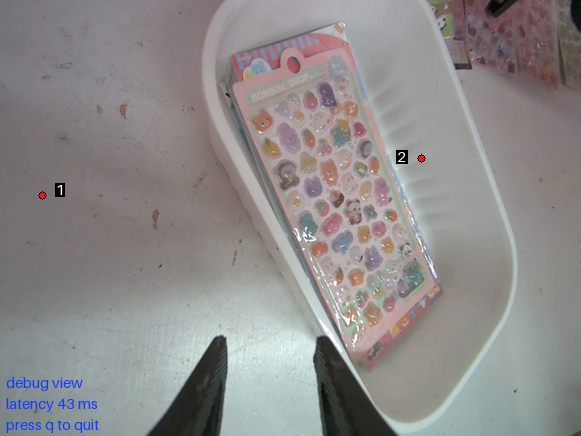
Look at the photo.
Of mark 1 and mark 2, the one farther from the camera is mark 2.
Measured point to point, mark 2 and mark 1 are 26 cm apart.
